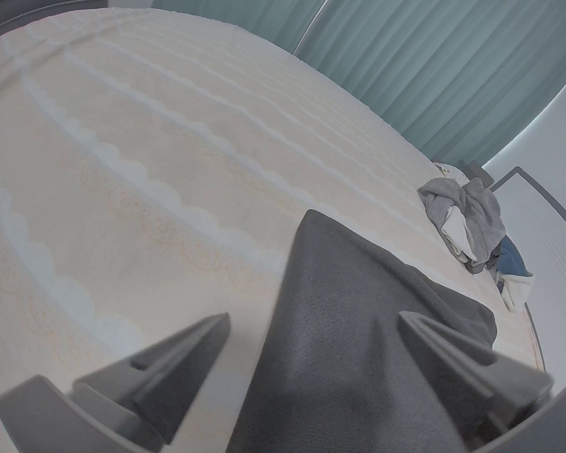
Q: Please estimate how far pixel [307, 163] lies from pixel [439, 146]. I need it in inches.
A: 63.0
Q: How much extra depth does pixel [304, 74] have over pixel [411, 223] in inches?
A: 13.2
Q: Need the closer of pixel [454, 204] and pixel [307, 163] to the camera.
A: pixel [307, 163]
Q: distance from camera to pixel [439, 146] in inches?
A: 45.8
